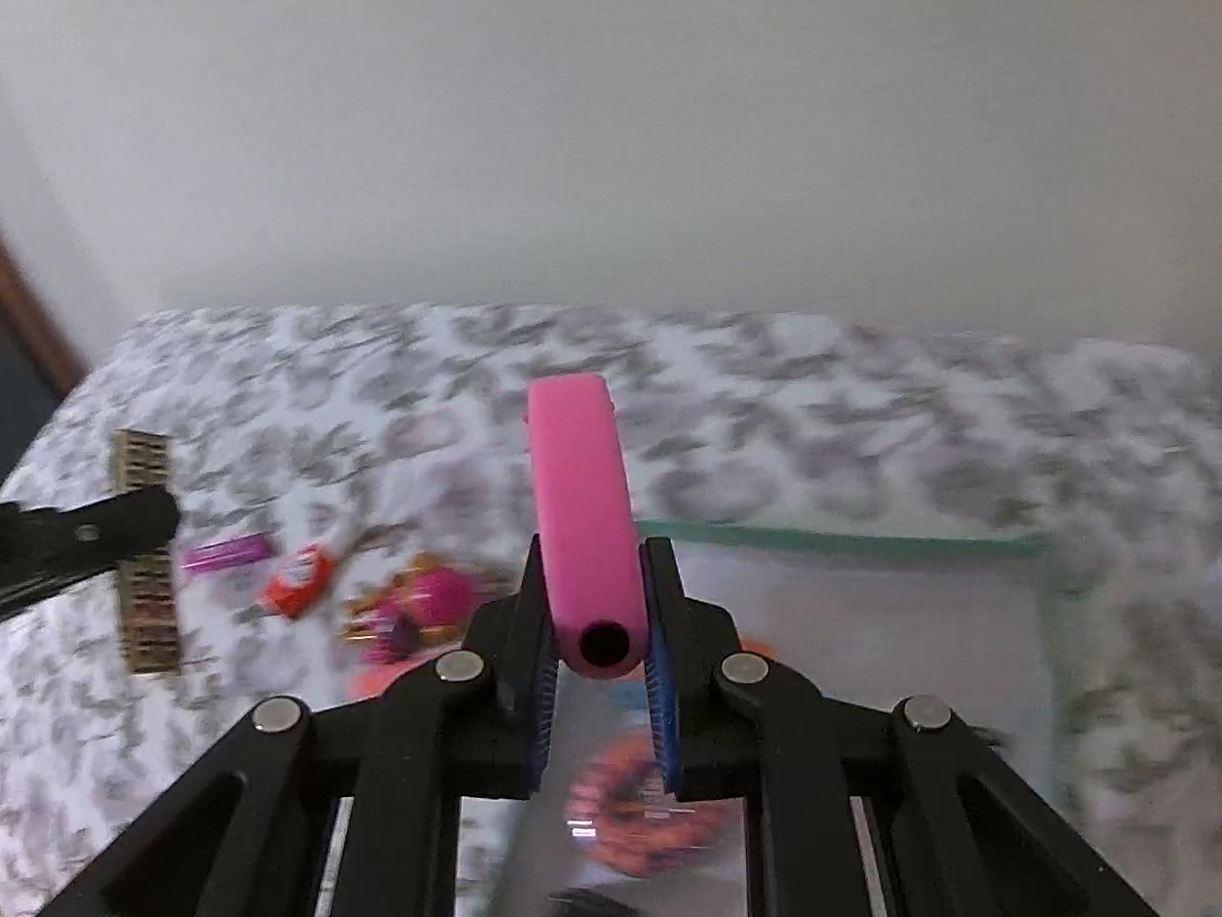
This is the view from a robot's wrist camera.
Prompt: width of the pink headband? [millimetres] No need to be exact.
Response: Roughly 16 mm

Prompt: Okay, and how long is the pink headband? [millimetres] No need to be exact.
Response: Roughly 55 mm

